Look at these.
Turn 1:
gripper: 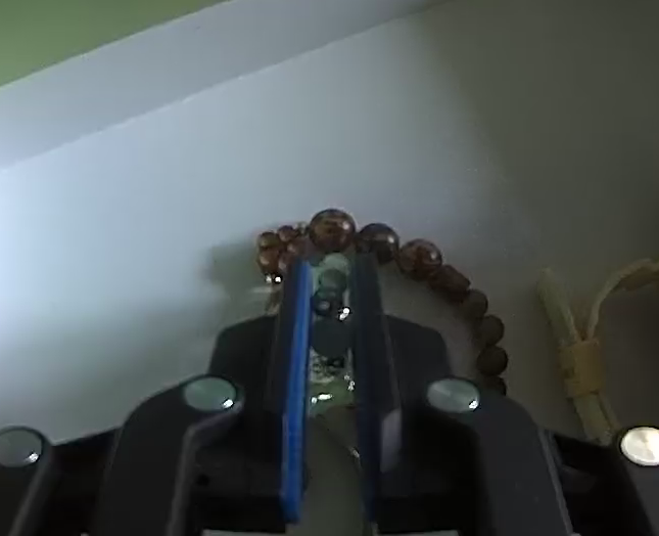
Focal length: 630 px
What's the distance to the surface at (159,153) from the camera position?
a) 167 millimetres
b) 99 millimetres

a

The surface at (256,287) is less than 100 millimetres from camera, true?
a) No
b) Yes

a

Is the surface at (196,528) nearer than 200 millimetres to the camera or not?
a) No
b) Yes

b

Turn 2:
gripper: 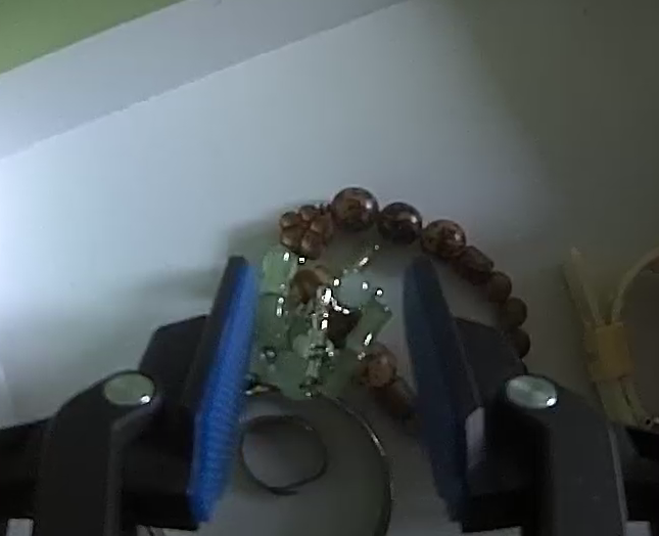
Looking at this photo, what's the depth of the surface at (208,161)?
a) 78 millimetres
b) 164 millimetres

b

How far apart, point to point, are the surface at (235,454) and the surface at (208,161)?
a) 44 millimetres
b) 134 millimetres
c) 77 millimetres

c

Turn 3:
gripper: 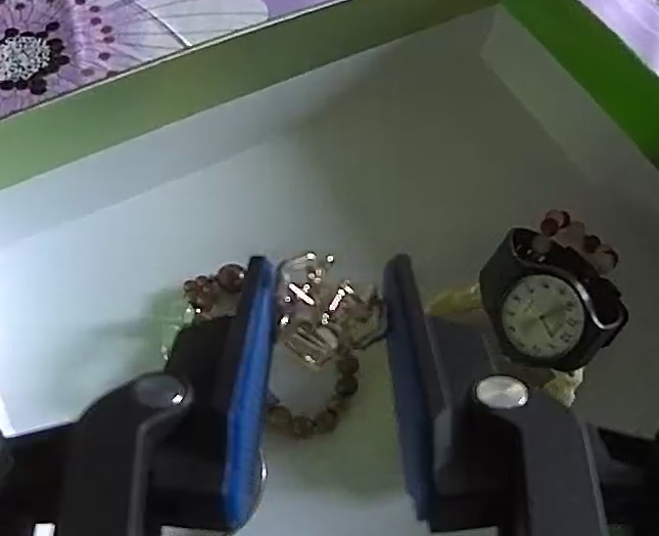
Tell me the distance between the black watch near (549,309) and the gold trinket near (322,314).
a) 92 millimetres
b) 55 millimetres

a

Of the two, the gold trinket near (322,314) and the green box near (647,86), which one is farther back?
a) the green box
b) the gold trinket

a

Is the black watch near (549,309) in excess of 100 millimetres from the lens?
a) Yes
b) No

a

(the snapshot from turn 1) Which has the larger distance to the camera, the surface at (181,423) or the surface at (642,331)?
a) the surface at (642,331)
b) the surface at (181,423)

a

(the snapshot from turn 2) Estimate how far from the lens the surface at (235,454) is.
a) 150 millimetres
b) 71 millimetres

a

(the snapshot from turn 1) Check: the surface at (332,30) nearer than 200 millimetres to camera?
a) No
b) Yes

b

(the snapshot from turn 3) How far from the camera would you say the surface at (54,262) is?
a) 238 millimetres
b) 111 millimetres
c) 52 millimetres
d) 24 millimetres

a

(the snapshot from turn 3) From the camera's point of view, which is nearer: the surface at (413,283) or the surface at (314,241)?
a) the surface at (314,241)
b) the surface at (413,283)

b

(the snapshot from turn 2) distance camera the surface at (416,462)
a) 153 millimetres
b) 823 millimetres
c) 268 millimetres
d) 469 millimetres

a

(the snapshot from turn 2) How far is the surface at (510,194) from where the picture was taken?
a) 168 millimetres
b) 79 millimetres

a

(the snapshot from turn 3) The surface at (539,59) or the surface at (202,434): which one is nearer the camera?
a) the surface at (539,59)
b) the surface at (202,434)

b

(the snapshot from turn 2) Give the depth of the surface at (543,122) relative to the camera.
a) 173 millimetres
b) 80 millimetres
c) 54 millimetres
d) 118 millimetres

a

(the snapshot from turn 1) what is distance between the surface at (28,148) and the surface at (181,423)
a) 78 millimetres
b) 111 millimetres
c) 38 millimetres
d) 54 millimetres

b

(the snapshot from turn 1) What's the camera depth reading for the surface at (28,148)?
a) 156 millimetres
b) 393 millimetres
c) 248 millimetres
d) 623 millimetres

a

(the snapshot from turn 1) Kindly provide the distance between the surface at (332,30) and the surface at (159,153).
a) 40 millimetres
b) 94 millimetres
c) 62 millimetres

c

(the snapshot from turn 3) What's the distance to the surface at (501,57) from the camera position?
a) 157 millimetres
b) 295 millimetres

b

